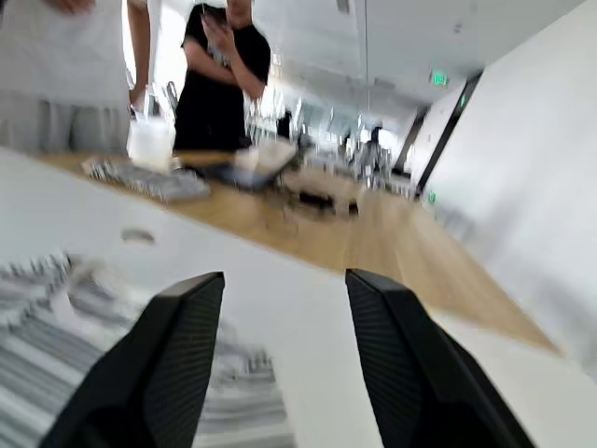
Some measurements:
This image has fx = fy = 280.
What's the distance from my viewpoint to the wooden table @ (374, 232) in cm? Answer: 80.6 cm
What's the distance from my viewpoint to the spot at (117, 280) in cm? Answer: 33.3 cm
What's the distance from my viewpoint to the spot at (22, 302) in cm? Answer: 26.5 cm
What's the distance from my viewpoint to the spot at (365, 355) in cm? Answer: 8.6 cm
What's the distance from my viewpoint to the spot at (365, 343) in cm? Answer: 8.6 cm
